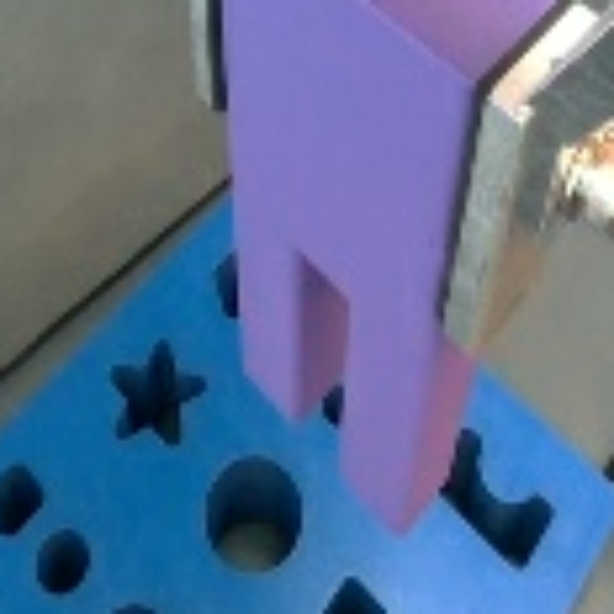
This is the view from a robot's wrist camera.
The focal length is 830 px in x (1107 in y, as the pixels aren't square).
Which of these two is further from the camera: the blue board located at (537, 569), pixel (304, 357)? Answer in a sentence. -> The farther one is the blue board located at (537, 569).
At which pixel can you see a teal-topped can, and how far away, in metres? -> This photo doesn't show any teal-topped can.
